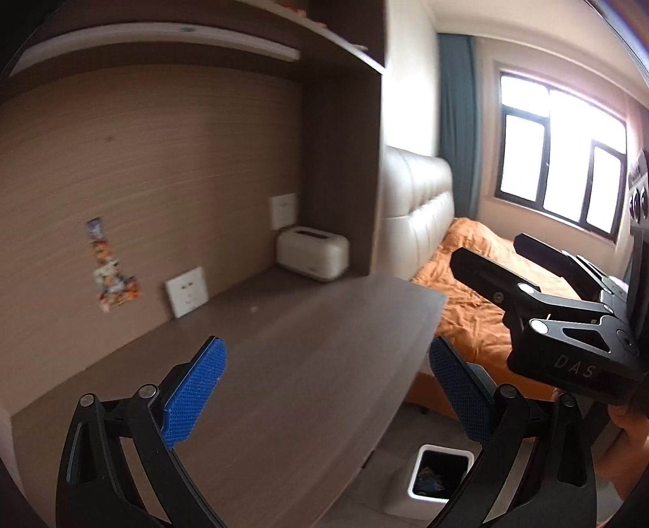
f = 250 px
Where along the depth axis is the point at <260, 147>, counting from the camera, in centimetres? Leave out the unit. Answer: 50.0
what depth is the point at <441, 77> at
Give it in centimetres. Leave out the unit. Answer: 161.7
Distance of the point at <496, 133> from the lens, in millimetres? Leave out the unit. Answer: 1708
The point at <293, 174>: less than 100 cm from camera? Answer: Yep
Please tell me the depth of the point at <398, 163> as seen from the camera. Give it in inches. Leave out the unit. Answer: 33.0
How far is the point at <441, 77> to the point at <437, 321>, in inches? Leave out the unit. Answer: 94.7
